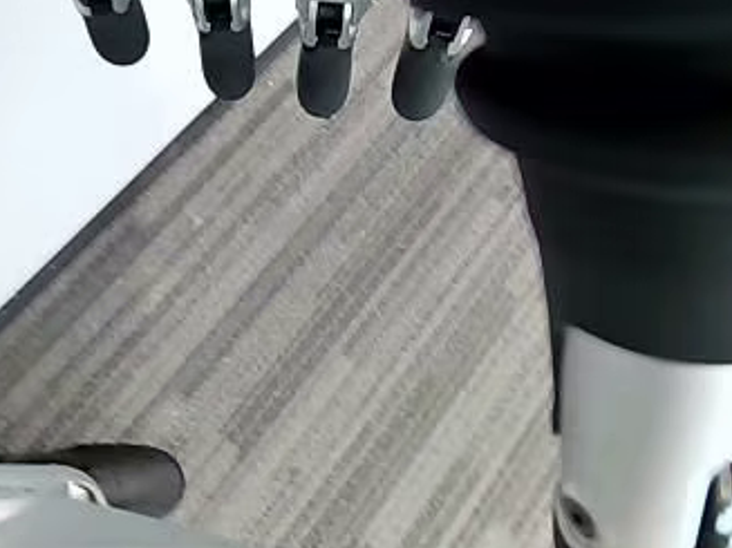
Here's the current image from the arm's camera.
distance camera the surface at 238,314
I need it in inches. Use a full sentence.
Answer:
The range from the camera to the surface at 238,314 is 25.0 inches.
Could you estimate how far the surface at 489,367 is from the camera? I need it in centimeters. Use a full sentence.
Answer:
The distance from the camera to the surface at 489,367 is 73.2 centimeters.
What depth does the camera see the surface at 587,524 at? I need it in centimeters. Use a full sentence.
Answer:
Along the camera's viewing axis, the surface at 587,524 is 9.0 centimeters out.
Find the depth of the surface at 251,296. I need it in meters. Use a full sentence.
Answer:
The surface at 251,296 is at a depth of 0.644 meters.
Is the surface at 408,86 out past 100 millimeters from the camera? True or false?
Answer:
True
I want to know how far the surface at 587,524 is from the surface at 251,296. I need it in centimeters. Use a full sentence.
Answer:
The surface at 251,296 lies at a distance from the surface at 587,524 of about 57.0 centimeters.
